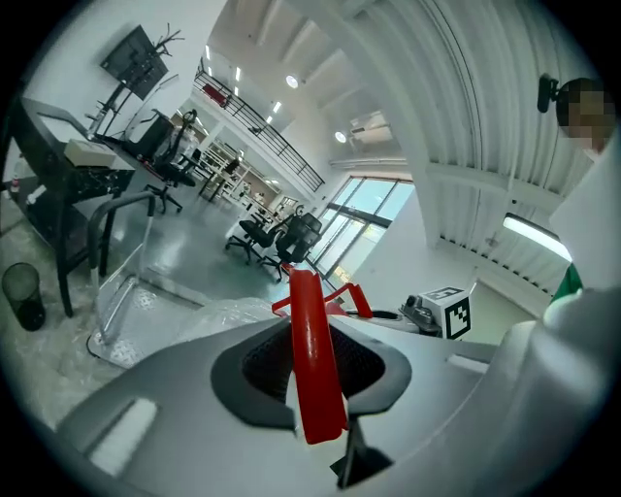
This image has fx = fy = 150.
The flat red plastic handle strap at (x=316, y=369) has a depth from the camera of 7.1 centimetres.
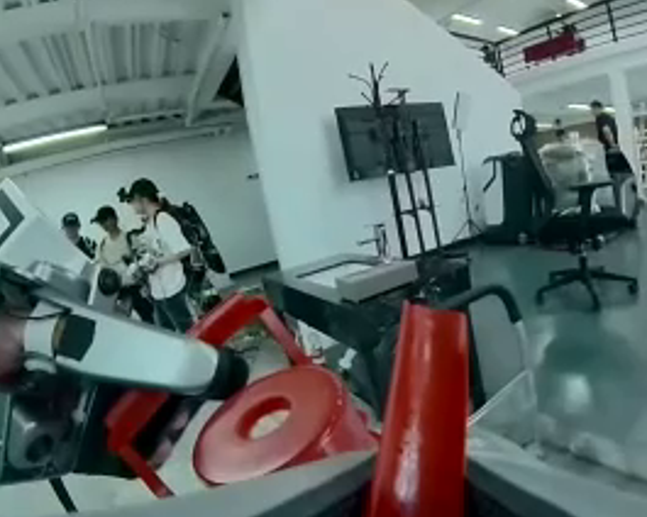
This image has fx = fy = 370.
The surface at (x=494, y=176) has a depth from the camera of 379.7 centimetres.
